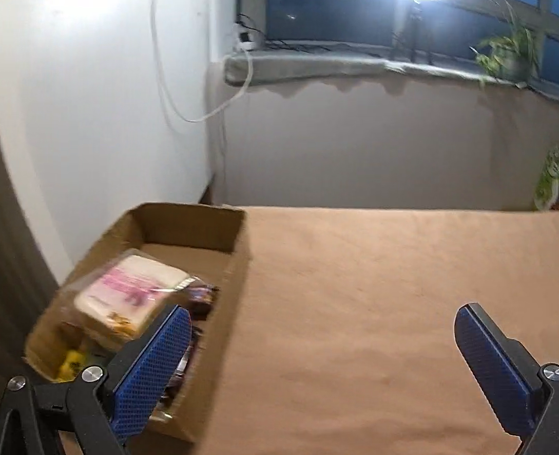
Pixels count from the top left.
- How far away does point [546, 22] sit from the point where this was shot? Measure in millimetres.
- ~985 millimetres.
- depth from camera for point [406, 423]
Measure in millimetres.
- ~206 millimetres.
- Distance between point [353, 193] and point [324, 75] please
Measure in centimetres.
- ~35.0 centimetres.
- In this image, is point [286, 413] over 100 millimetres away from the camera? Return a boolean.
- True
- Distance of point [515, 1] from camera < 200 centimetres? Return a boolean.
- True
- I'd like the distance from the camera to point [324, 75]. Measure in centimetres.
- ~72.6 centimetres.
